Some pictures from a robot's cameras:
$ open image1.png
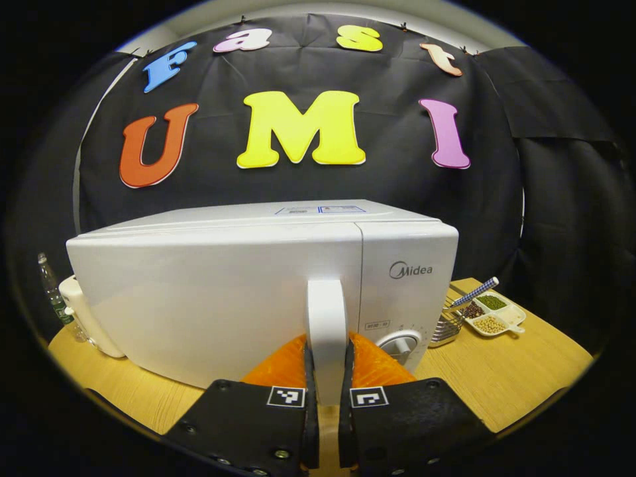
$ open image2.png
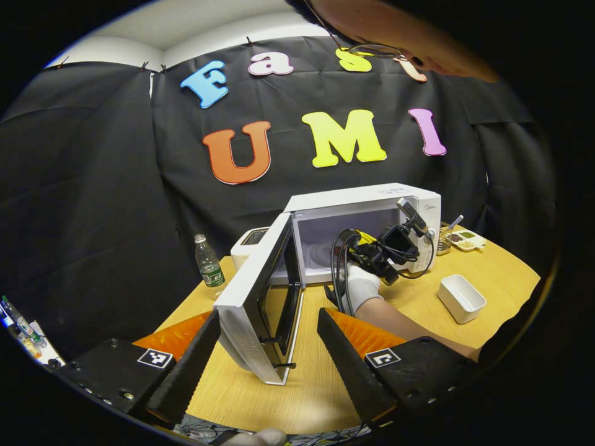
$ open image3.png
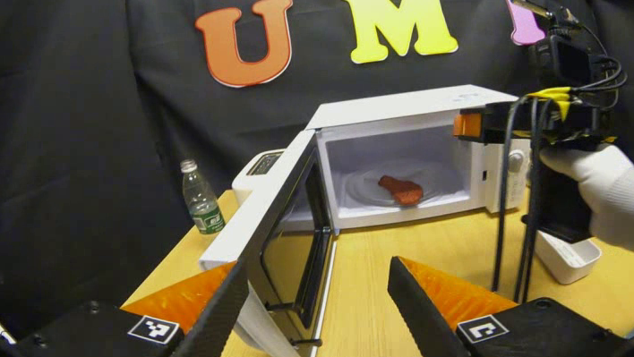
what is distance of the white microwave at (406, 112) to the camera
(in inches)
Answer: 17.3 in.
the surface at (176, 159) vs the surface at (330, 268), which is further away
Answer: The surface at (176, 159).
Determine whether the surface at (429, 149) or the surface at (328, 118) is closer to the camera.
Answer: The surface at (328, 118).
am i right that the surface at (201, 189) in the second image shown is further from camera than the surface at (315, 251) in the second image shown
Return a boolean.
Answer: True
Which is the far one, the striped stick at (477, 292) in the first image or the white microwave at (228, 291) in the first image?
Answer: The striped stick.
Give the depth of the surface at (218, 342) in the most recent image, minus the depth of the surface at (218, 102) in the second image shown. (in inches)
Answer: -24.1 in.
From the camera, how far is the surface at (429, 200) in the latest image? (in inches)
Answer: 20.6 in.
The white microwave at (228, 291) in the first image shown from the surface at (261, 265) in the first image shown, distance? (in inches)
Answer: 1.2 in.
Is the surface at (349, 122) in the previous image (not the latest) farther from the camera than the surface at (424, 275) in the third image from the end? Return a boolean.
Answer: True
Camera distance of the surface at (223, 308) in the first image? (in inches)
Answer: 4.8 in.
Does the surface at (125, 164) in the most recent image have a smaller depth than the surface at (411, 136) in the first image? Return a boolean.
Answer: False
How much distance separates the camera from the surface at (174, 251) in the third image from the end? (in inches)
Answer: 4.4 in.
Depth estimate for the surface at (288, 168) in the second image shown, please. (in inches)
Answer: 31.2 in.
